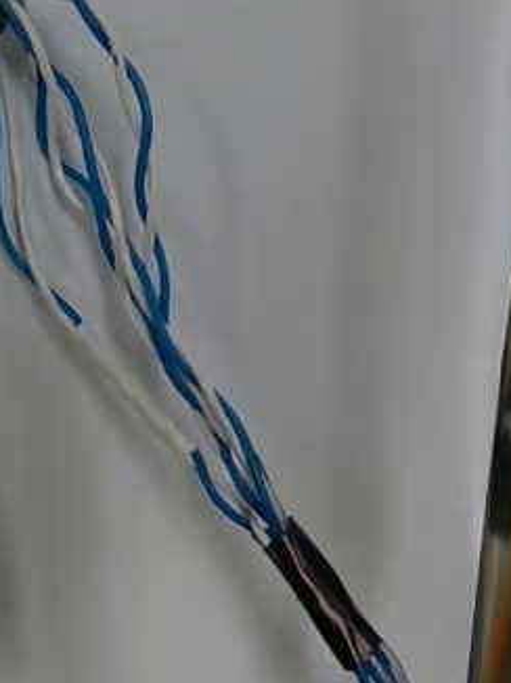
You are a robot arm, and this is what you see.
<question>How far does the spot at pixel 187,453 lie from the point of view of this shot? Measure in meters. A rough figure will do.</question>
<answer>0.11 meters</answer>
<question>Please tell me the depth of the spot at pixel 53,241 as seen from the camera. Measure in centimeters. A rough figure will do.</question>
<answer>10 centimeters</answer>
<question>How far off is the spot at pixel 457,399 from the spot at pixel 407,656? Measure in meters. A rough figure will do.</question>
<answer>0.04 meters</answer>
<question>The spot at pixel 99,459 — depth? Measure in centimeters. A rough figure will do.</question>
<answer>11 centimeters</answer>
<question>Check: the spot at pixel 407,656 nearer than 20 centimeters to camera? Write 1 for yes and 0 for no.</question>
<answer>1</answer>
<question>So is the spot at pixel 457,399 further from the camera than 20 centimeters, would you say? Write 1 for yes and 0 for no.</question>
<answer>0</answer>
